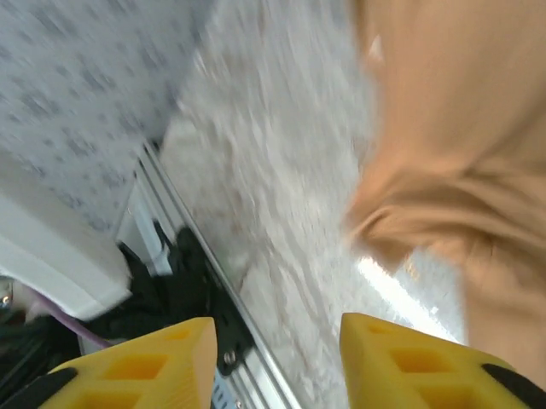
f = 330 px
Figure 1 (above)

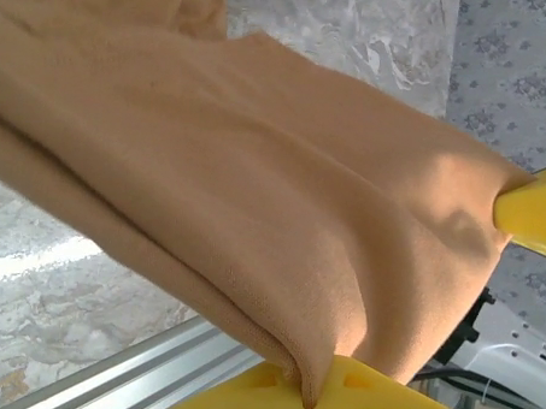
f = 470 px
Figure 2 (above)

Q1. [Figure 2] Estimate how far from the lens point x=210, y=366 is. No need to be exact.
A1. Depth: 0.39 m.

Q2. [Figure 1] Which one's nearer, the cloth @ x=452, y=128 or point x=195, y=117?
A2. The cloth @ x=452, y=128 is closest.

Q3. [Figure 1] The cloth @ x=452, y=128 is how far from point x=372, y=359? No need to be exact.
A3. 0.20 m

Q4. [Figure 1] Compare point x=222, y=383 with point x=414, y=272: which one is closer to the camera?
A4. Pretty sure it's point x=414, y=272.

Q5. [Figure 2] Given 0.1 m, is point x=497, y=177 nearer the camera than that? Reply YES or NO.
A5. NO

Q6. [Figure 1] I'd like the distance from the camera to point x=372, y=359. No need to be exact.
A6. That's 0.07 m.

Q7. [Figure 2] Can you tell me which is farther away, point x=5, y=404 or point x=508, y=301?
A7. Point x=508, y=301, I'd say.

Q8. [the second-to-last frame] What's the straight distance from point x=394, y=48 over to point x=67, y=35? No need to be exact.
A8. They're about 0.42 m apart.

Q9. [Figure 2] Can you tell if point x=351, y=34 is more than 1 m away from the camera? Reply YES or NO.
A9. NO

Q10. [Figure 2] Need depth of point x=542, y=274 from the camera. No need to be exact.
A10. 0.67 m.

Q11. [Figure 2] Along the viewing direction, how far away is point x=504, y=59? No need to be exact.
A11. That's 0.66 m.

